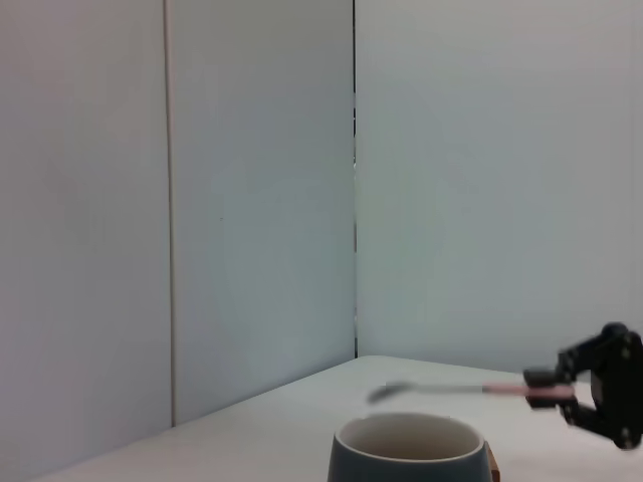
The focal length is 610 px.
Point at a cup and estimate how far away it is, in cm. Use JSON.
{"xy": [387, 447], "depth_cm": 34.4}
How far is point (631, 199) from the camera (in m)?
0.75
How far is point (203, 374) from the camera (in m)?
0.64
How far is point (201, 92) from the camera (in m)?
0.63
